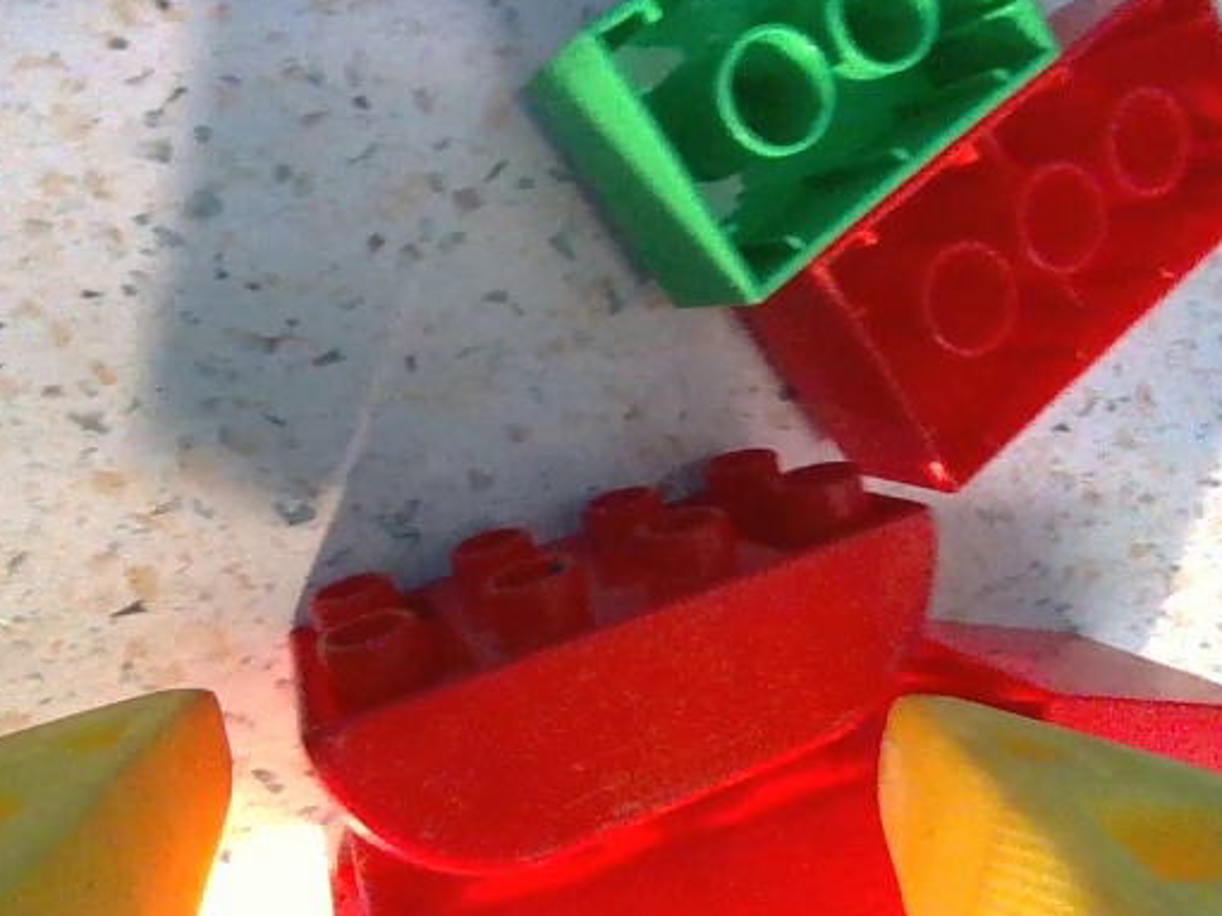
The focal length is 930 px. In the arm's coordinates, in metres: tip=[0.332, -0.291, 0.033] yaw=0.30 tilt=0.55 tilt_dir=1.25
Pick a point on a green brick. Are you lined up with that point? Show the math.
Green brick: at (768, 92)
Spot straight below the gripper: (550, 744)
Offset right in the image ~ 0.025 m
Offset up in the image ~ 0.068 m
Image right, in the arm's axes = (cos(yaw), sin(yaw)) = (cos(0.30), sin(0.30)) = (0.955, 0.296)
Image up, in the arm's axes = (-sin(yaw), cos(yaw)) = (-0.296, 0.955)
Move = offset right * image right + offset up * image up = 0.025 * (0.955, 0.296) + 0.068 * (-0.296, 0.955) = (0.004, 0.072) m
New position = tip + move = (0.332, -0.291) + (0.004, 0.072) = (0.336, -0.219) m
Distance to move = sqrt(0.004**2 + 0.072**2) = 0.072 m
Lined up (within 0.02 m)? 0.072 >= 0.02, so no
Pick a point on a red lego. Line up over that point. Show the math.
Red lego: at (933, 331)
Spot straight below the gripper: (550, 744)
Offset right in the image ~ 0.042 m
Offset up in the image ~ 0.042 m
Image right, in the arm's axes = (cos(yaw), sin(yaw)) = (cos(0.30), sin(0.30)) = (0.955, 0.296)
Image up, in the arm's axes = (-sin(yaw), cos(yaw)) = (-0.296, 0.955)
Move = offset right * image right + offset up * image up = 0.042 * (0.955, 0.296) + 0.042 * (-0.296, 0.955) = (0.028, 0.053) m
New position = tip + move = (0.332, -0.291) + (0.028, 0.053) = (0.360, -0.238) m
Distance to move = sqrt(0.028**2 + 0.053**2) = 0.060 m
Lined up before moving (within 0.02 m)? 0.060 >= 0.02, so no
